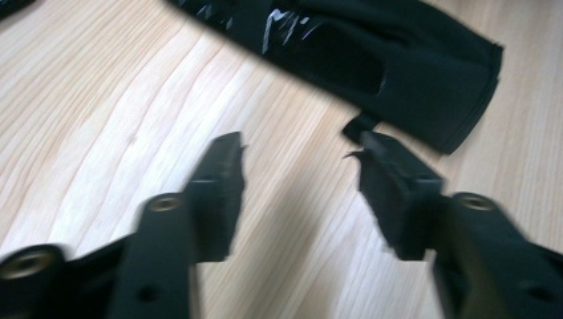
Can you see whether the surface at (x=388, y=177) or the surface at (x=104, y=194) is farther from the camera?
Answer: surface at (x=104, y=194)
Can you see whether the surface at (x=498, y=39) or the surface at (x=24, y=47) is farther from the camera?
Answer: surface at (x=498, y=39)
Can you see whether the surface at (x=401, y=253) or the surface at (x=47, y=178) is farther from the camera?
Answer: surface at (x=47, y=178)
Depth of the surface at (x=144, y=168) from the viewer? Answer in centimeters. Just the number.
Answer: 13.5
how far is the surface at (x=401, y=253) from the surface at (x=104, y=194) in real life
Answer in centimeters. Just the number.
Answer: 12.4
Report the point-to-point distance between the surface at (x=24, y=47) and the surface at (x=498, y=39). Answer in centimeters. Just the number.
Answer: 29.1
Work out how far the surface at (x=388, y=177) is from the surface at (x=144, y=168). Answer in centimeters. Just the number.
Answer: 10.9
